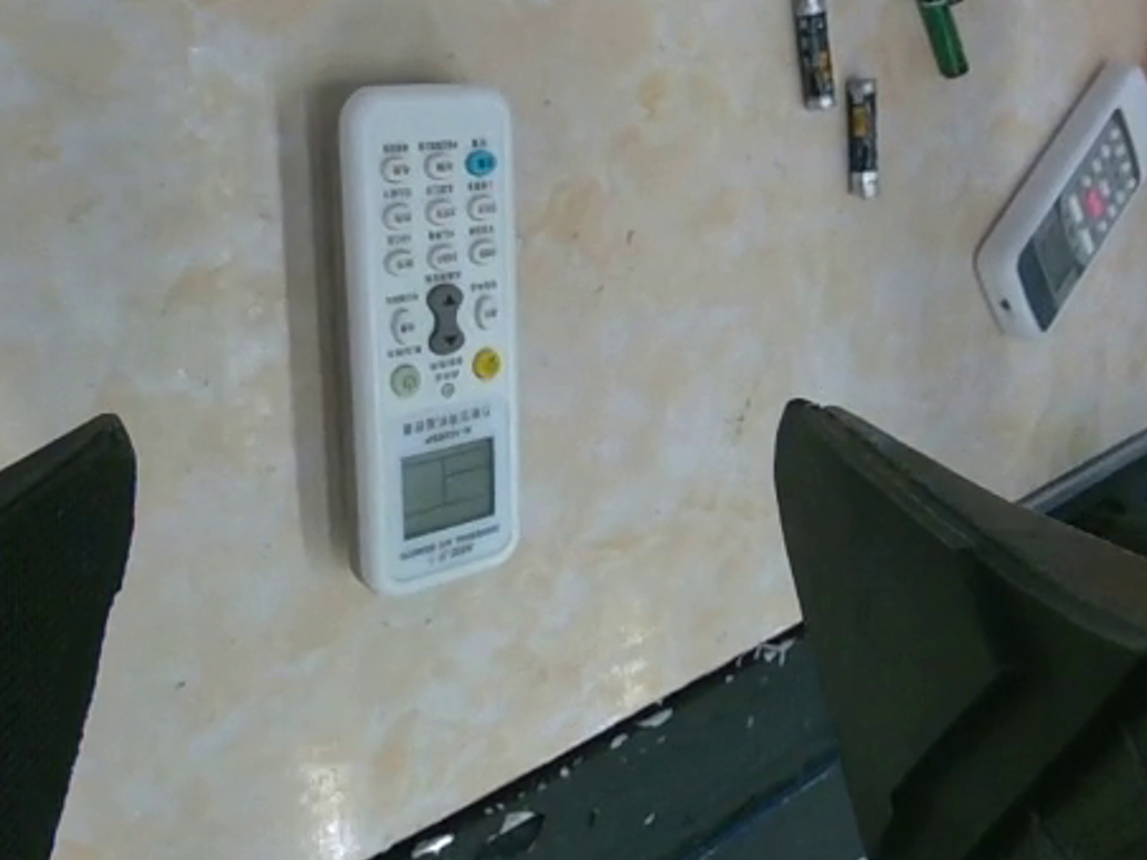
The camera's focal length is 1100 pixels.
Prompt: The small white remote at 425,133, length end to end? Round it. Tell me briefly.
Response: About 0.13m, I think.

